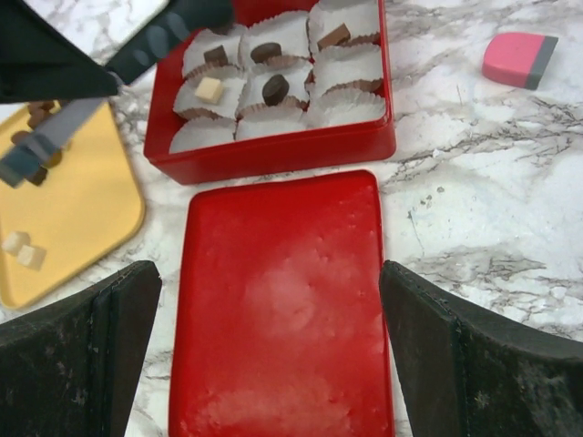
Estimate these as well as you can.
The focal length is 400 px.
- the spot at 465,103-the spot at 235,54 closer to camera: the spot at 465,103
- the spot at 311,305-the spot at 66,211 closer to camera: the spot at 311,305
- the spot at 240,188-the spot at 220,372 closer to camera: the spot at 220,372
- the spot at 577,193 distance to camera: 12.7 inches
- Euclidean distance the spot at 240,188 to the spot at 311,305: 5.7 inches
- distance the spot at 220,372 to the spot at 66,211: 11.8 inches
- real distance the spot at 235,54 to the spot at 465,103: 10.5 inches
